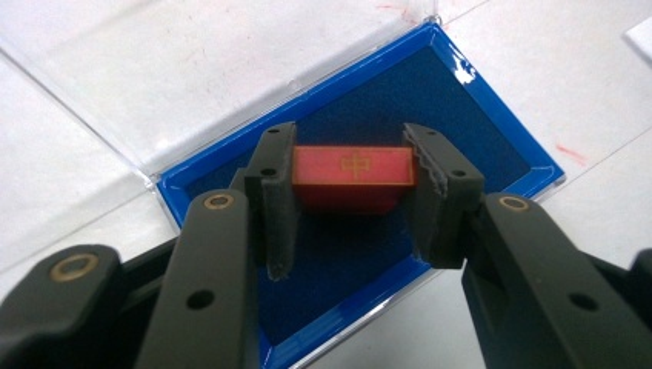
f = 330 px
Quick one: depth of the red block near column 351, row 180? 8.5 cm
Quick one: depth of the blue case near column 494, row 146? 13.0 cm
Quick one: depth of the spot at column 568, row 192? 14.0 cm
Quick one: depth of the spot at column 291, row 160? 8.9 cm
Quick one: depth of the spot at column 506, row 117? 13.2 cm
Quick one: depth of the spot at column 214, row 113? 15.0 cm
Find the depth of the spot at column 548, row 277. 5.7 cm
What distance is the spot at column 143, row 285 from the camera at? 7.0 cm
